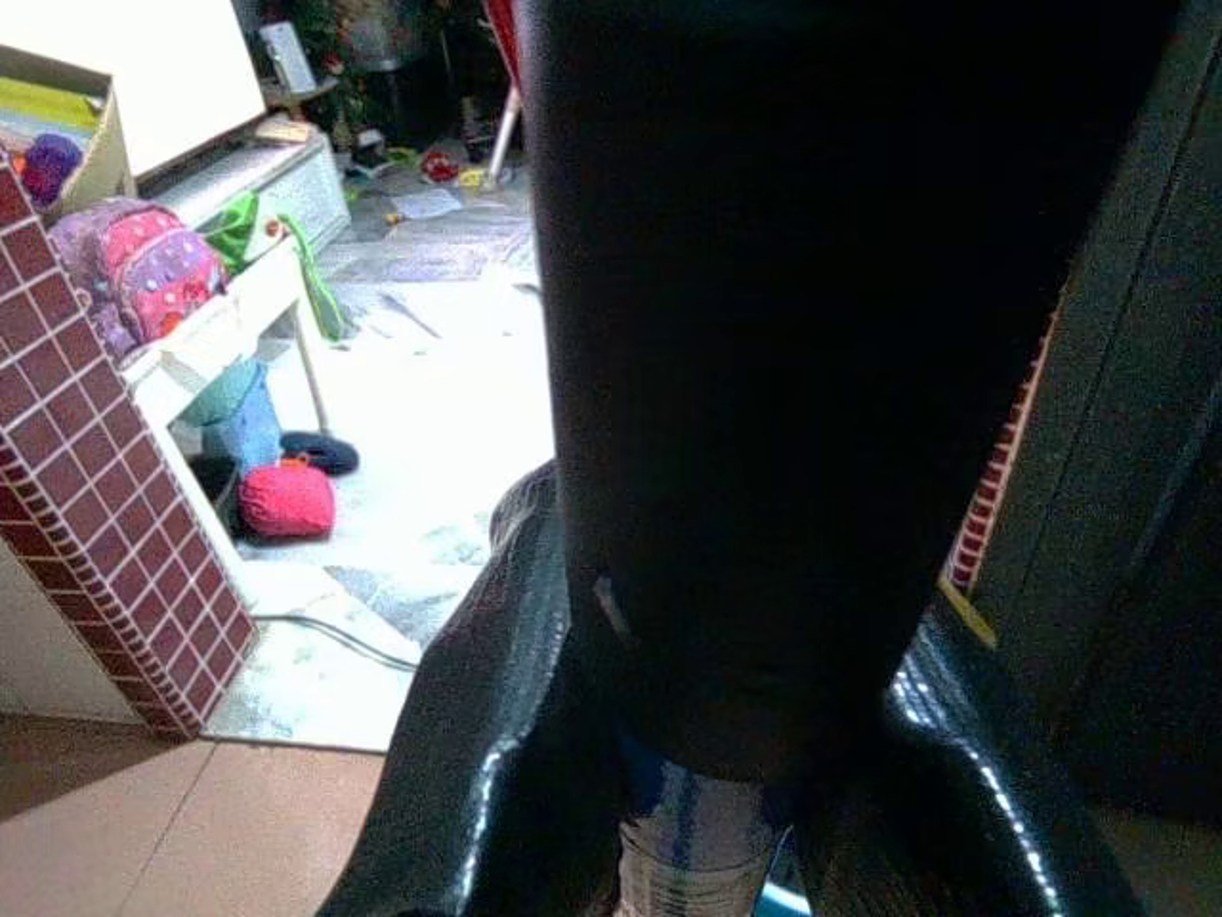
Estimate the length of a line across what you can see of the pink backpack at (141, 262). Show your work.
Actual span ≈ 17.9 cm
Edge pixels: (110, 199), (173, 326)
Span in the image = √((173 - 110)² + (326 - 199)²) = 142 px
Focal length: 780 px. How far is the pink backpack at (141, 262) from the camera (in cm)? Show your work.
Distance = focal length × actual span / span in the image = 780 × 17.9 / 142 = 98.3 cm
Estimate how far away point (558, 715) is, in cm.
5.8
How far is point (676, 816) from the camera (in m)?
0.068
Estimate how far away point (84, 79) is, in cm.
112.5
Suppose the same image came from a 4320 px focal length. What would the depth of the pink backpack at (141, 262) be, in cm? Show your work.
Distance = focal length × actual span / span in the image = 4320 × 17.9 / 142 = 544.6 cm
